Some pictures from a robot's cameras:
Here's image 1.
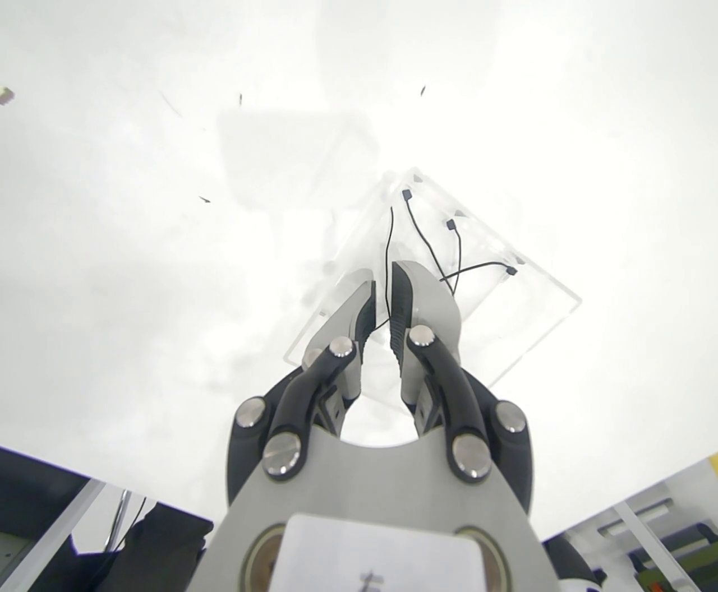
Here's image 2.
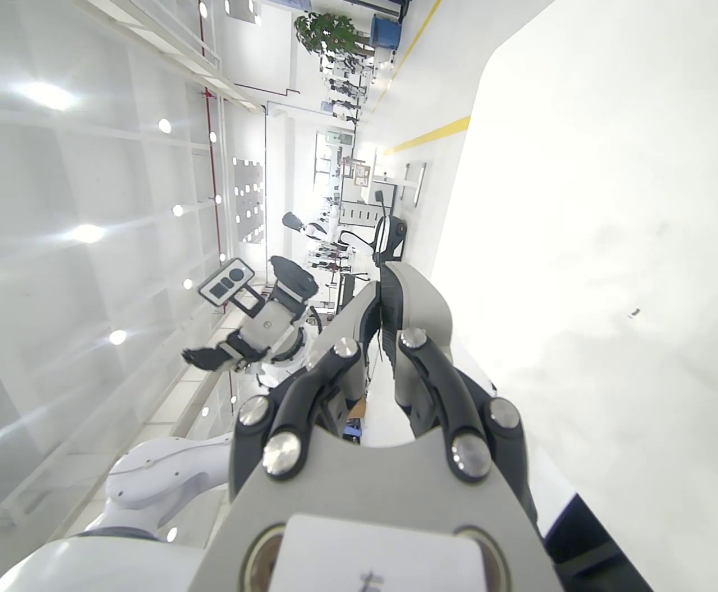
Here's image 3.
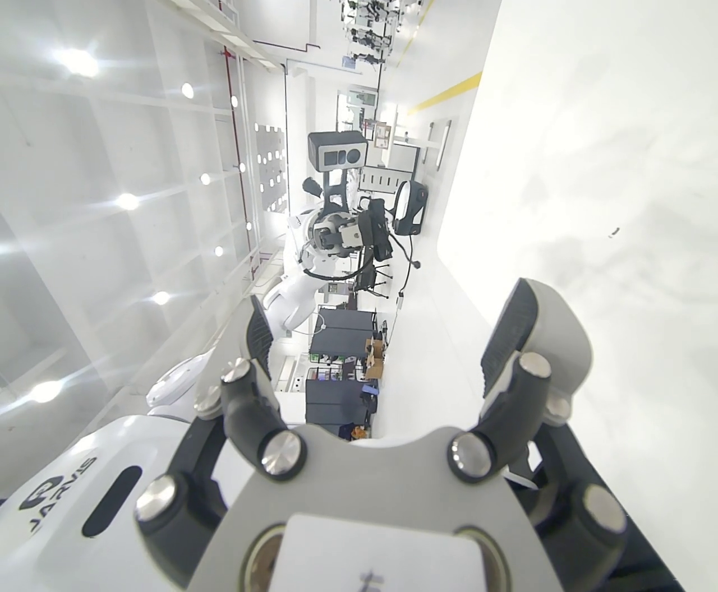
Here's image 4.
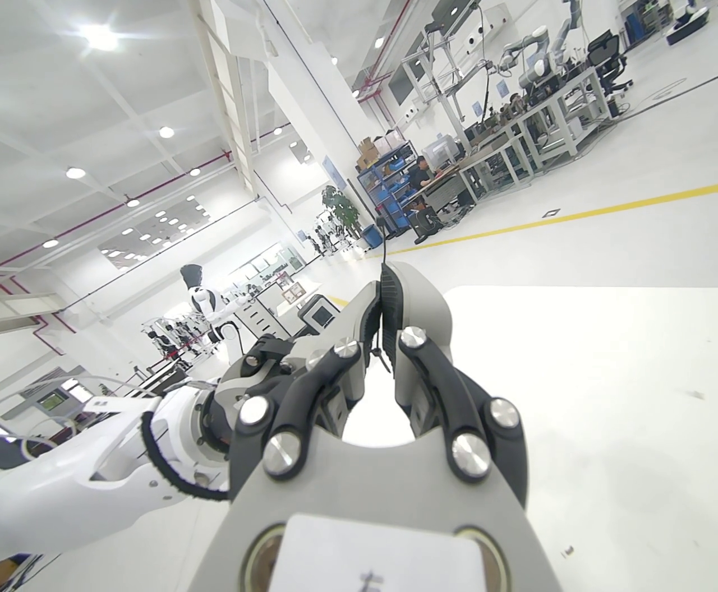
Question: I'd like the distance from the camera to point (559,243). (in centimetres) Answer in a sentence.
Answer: Point (559,243) sits about 191 centimeters away.

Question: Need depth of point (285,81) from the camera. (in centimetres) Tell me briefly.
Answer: About 401 centimeters from the camera.

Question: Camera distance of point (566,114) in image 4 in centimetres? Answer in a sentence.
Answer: Its depth is about 322 centimeters.

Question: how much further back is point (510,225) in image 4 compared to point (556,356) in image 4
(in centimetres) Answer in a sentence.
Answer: It's 231 centimeters farther away.

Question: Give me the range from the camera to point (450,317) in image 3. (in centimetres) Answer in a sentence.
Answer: It's roughly 218 centimeters from the lens.

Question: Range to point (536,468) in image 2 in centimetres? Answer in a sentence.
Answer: The depth is 72 centimeters.

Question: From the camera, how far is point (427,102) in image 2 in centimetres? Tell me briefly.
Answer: Depth: 282 centimeters.

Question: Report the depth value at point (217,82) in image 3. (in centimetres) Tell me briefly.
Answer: Estimated at 618 centimeters.

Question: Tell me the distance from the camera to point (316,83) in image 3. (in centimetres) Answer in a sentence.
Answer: The camera is 689 centimeters from point (316,83) in image 3.

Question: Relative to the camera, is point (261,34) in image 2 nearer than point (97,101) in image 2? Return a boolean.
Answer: False

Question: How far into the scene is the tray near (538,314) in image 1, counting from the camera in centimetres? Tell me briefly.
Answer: Estimated at 16 centimeters.

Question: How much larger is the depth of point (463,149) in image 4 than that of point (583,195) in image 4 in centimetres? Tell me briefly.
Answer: Just about 197 centimeters.

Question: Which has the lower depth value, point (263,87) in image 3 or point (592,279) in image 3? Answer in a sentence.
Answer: I'd say point (592,279) in image 3.

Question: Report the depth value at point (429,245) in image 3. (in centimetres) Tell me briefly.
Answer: 288 centimeters from the camera.

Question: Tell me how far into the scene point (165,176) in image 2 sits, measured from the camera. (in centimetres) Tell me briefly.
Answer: 539 centimeters from the camera.

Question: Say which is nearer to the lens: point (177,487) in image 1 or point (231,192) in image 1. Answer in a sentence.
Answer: The nearer one is point (231,192) in image 1.

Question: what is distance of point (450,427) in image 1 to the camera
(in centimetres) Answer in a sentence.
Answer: It's about 6 centimeters away.

